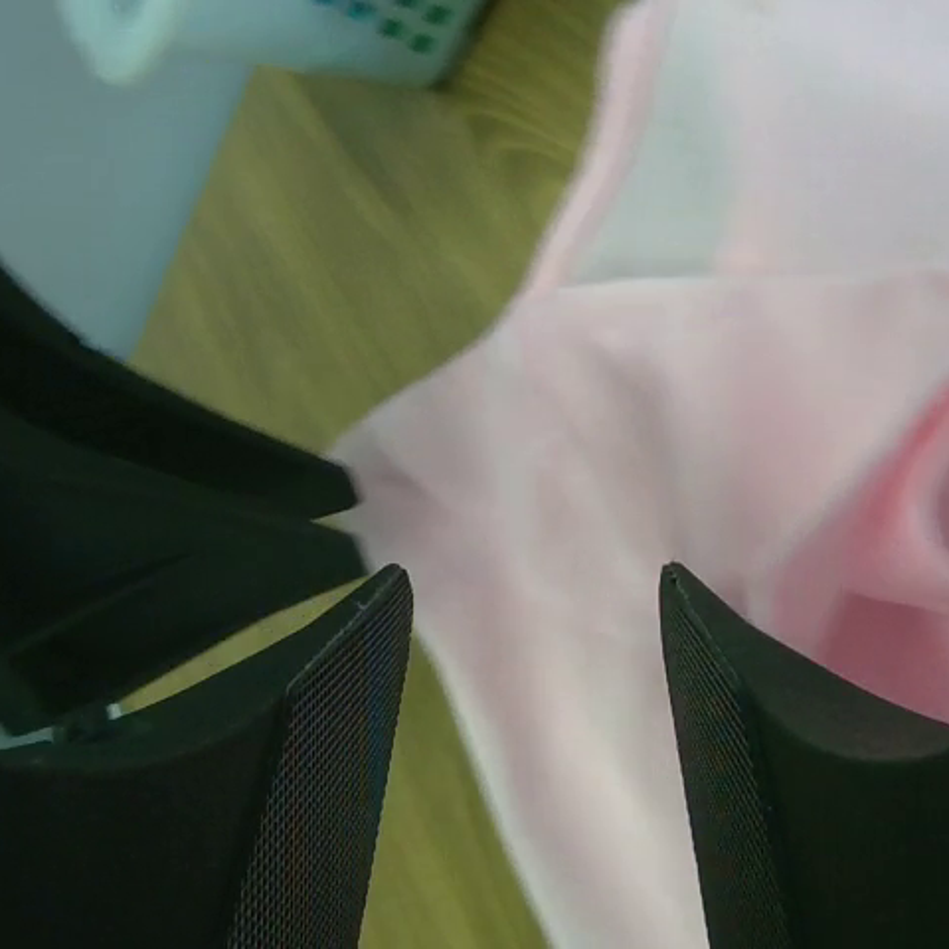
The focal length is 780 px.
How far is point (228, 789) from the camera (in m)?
0.070
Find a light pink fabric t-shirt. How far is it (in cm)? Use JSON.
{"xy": [841, 346], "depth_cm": 16.9}
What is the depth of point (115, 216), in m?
0.474
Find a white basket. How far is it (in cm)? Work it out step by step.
Pixel: (388, 40)
Endpoints: (76, 42), (461, 42)
Size in the image = 461 - 76 = 385 px
Physical size: about 11.8 cm
Distance = focal length * physical size / size in the image = 780 * 11.8 / 385 = 23.9 cm
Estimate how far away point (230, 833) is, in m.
0.070
